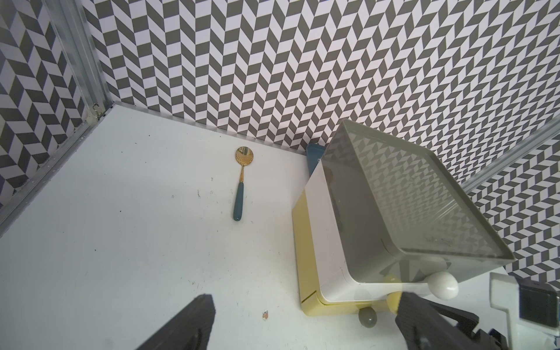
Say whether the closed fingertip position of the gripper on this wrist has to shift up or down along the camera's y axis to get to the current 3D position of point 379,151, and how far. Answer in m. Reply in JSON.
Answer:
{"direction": "up", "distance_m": 0.099}

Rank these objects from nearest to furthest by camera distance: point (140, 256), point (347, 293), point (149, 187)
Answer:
point (347, 293) < point (140, 256) < point (149, 187)

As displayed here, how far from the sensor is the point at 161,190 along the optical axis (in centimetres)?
35.5

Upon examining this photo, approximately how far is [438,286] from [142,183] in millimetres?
469

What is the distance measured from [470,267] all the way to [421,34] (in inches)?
17.16

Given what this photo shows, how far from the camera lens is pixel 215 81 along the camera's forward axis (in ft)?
1.420

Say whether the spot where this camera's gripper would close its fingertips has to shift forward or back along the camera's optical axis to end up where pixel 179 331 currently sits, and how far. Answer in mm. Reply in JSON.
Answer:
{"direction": "back", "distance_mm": 24}

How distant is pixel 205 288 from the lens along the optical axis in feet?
0.962

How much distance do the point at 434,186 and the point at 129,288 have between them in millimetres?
450

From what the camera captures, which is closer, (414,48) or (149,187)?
(149,187)

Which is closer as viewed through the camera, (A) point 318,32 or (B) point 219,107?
(A) point 318,32

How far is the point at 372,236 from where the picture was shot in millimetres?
196

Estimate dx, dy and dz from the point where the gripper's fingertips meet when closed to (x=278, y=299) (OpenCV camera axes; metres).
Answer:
(-0.031, 0.124, 0.227)

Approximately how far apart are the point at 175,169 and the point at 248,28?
29.3cm

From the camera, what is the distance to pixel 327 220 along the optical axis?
28.1cm

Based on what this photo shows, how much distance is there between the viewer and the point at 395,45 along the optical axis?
16.67 inches

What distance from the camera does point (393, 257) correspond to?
0.180 meters

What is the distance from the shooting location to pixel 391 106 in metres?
0.530

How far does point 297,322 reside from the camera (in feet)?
1.031

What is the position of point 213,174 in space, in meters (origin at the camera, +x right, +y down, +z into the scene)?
(-0.179, -0.023, 0.417)

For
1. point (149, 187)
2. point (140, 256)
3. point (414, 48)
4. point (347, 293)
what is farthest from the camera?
point (414, 48)

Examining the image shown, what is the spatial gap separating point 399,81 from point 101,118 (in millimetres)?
667

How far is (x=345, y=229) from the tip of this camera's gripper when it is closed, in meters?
0.155

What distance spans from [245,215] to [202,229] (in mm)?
81

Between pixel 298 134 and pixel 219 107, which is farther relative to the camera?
pixel 298 134

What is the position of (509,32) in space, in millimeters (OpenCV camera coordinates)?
(467, -323, 432)

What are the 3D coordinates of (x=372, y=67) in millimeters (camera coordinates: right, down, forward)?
(173, -260, 452)
